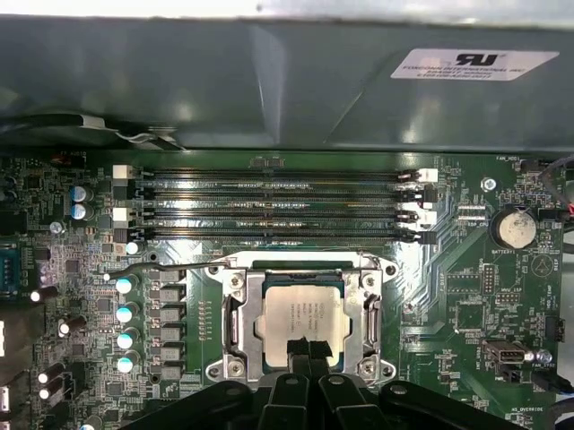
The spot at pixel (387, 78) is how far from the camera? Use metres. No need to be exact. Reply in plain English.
About 0.09 meters from the camera.

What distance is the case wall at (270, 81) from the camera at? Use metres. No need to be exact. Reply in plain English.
About 0.09 meters.

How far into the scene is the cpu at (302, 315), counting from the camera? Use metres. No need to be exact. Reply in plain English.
About 0.18 meters from the camera.

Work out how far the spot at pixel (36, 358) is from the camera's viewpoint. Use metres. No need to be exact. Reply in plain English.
About 0.19 meters.

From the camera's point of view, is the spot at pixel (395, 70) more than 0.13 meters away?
nope

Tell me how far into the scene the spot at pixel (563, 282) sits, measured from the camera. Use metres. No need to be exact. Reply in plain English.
It's roughly 0.21 meters from the lens.

